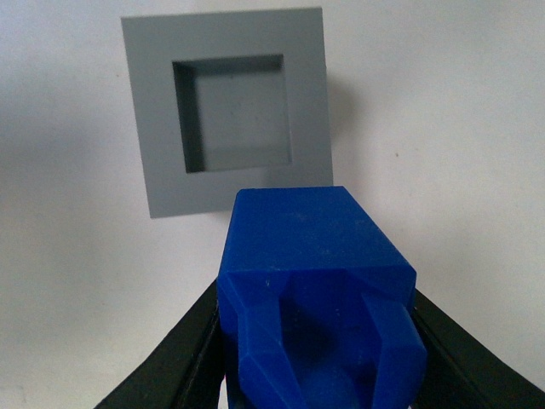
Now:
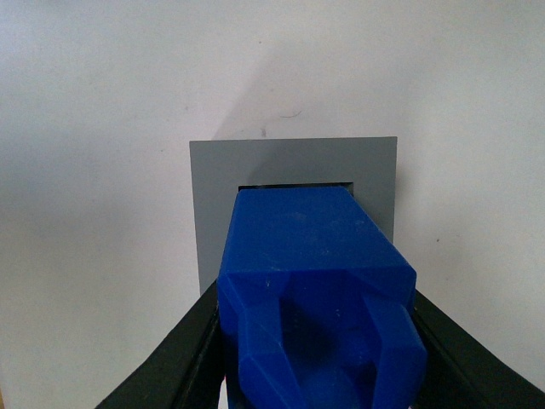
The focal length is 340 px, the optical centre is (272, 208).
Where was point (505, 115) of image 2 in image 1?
[445, 33]
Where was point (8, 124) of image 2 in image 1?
out of view
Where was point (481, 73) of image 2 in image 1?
out of view
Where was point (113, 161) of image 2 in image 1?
[62, 93]
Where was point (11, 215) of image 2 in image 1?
out of view
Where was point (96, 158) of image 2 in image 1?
[45, 90]
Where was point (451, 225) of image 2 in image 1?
[402, 144]
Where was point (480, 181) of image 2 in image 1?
[427, 99]
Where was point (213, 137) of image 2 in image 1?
hidden
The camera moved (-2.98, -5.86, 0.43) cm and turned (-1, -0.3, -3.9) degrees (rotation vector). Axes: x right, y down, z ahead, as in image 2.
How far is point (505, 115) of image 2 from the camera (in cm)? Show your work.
Same point in image 1: (445, 33)
Lens distortion: small
Corrected for the turn = (445, 33) rotated by (1, 0.3, 3.9) degrees = (461, 37)
Disparity in y = 37 − 115 = -78 px
Pixels from centre = 37 − 208 = -171 px
Depth = (focal length × move down − pixels from centre × move ahead) / disparity = (340 × (-5.86) − (-171) × 0.43) / (-78) = (-1992.4 − (-73.53)) / (-78) = -1918.87 / (-78) = 24.6 cm
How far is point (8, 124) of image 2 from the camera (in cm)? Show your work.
Same point in image 1: out of view, so can't triangulate
Estimated depth ≈ 20.6 cm
